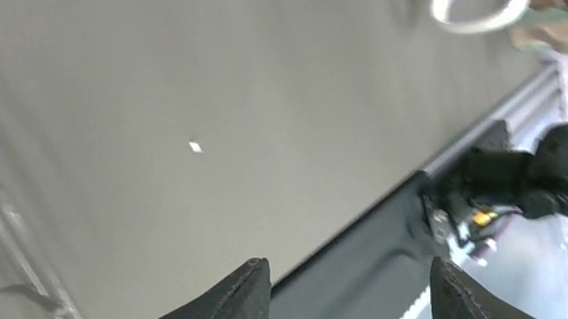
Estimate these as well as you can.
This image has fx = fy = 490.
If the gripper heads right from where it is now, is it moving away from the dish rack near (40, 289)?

yes

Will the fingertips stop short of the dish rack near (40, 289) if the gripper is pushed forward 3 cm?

yes

